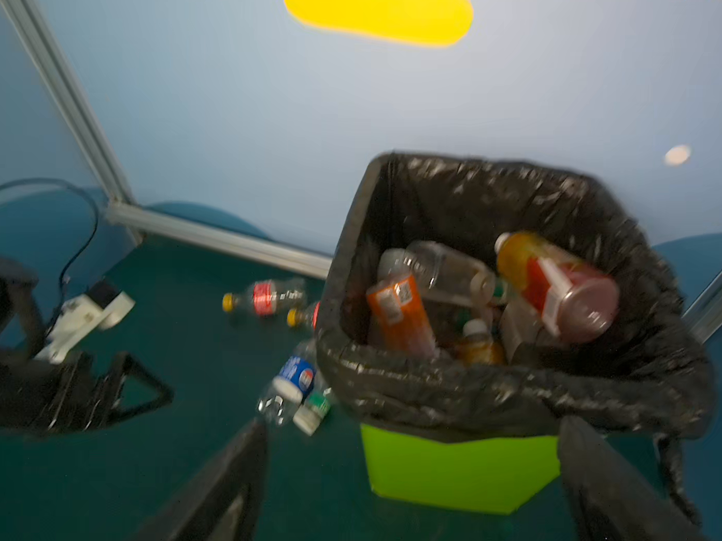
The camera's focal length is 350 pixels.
the tall lime-green plastic bin at pixel (462,469) from fingertips, gripper axes (millimeters; positive means right and down and forward) = (+68, +315, +186)
the large orange-and-red bottle at pixel (558,285) ahead of fingertips along the gripper's pointing direction (millimeters) = 225
fingertip-to-orange-labelled bottle at pixel (397,313) lateral offset (millimeters; count right as positive) = -5
the large orange-and-red bottle at pixel (558,285) lateral side vs the fingertips = right
end effector lateral offset to the crinkly black bag at pixel (499,388) (millimeters; positive means right) = +65
